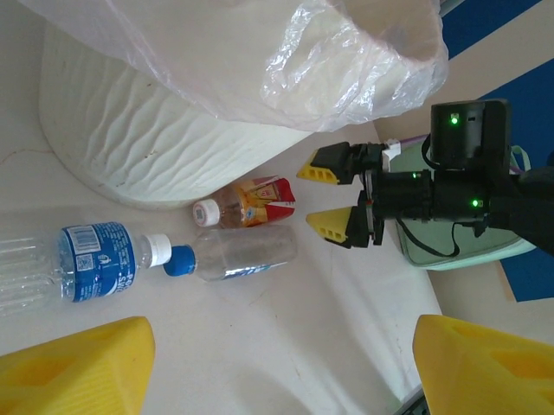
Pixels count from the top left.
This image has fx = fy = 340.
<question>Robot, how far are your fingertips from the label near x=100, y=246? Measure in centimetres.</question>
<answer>23.1</answer>
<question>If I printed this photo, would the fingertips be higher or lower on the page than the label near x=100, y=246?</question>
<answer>Lower.</answer>
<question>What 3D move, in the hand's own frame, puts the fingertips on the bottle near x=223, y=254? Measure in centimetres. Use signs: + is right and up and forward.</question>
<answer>-6.0, -13.0, 23.4</answer>
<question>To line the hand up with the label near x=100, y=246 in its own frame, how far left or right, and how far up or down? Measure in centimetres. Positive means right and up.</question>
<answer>-14.5, -7.5</answer>
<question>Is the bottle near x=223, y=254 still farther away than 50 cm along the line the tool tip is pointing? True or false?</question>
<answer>False.</answer>
